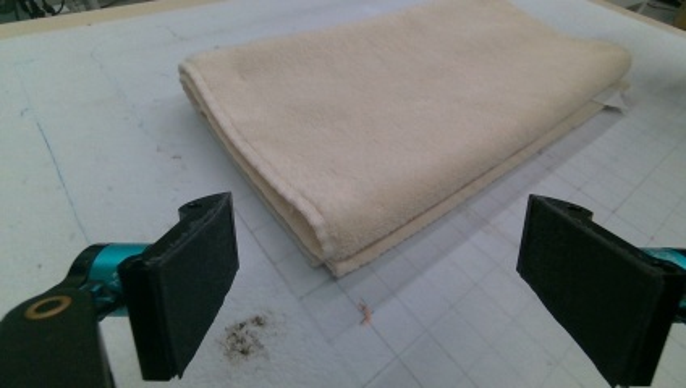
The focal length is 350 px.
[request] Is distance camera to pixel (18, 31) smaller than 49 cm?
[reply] Yes
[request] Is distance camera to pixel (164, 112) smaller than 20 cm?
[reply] No
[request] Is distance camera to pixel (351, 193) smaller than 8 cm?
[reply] No
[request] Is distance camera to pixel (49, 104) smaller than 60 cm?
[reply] Yes
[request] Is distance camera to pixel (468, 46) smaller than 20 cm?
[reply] No
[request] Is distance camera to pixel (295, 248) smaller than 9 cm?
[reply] No
